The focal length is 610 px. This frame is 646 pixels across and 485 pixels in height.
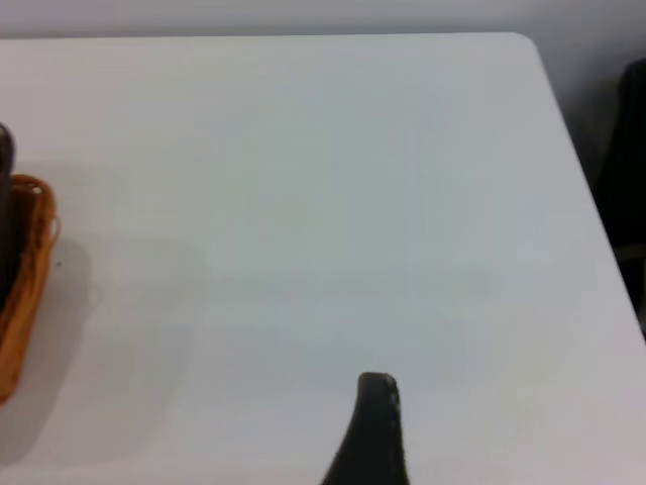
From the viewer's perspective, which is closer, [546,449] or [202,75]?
[546,449]

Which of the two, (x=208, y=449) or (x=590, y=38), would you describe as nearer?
(x=208, y=449)

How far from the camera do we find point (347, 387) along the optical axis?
0.50 m

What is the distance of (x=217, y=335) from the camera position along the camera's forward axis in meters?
0.52

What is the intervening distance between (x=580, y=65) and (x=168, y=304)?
662 millimetres

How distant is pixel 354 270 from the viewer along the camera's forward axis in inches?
22.14

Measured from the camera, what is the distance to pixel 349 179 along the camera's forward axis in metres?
0.63

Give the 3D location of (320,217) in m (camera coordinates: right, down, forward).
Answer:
(0.003, -0.029, 0.597)

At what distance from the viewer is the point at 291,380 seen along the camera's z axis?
501 millimetres

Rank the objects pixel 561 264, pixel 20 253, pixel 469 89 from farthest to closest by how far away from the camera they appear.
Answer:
pixel 469 89, pixel 561 264, pixel 20 253

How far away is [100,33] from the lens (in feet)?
2.62

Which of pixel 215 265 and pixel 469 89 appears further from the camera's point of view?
pixel 469 89

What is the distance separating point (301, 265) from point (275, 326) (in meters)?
0.07

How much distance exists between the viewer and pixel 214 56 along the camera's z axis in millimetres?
735

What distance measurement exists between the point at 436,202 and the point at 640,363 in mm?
227

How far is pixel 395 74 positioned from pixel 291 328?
355 mm

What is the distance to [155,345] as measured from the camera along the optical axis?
20.37 inches

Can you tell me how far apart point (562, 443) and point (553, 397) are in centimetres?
3.6

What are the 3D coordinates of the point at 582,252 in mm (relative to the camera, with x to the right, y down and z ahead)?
(247, 4, 577)

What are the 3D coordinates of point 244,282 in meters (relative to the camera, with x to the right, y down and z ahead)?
(-0.066, 0.031, 0.553)

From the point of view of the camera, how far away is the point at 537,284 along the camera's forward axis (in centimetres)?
55.6

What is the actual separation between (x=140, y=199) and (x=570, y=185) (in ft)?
1.41

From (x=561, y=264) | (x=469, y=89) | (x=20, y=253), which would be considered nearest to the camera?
(x=20, y=253)
